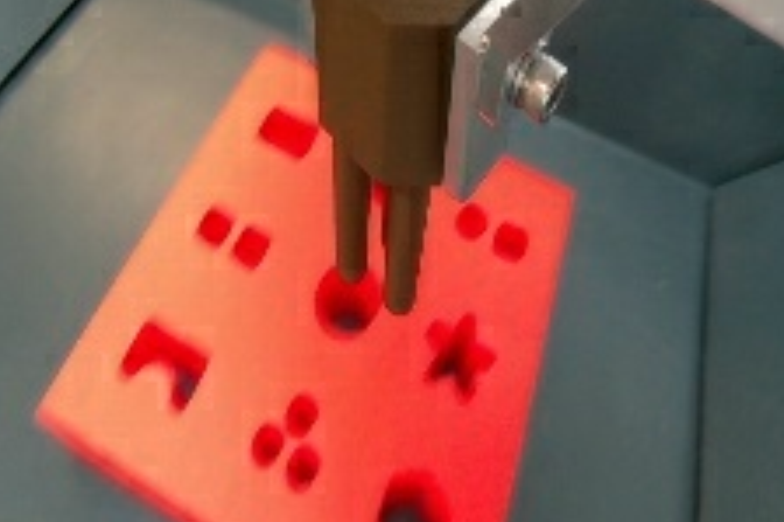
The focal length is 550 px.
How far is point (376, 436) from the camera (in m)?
0.28
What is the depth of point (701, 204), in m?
0.42
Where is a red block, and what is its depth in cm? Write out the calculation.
Location: (271, 404)
Edges: (152, 226), (520, 451)
Apparent size = sqrt((520 - 152)**2 + (451 - 226)**2) = 431 px
Real size ~ 22.5 cm
Depth = focal length * real size / apparent size = 550 * 22.5 / 431 = 28.7 cm
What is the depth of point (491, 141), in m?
0.13
